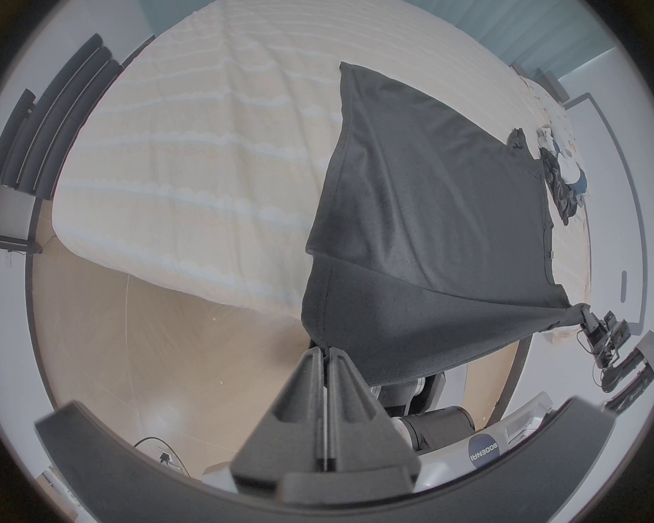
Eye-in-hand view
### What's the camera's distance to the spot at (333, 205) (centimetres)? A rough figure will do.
~18 cm.

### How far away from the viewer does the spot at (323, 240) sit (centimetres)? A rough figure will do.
~18 cm.

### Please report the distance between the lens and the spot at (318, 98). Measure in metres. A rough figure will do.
~0.19 m.

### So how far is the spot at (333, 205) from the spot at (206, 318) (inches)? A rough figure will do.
~25 in.

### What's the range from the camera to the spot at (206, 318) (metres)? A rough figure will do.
~0.55 m.

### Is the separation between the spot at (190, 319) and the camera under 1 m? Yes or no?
Yes.

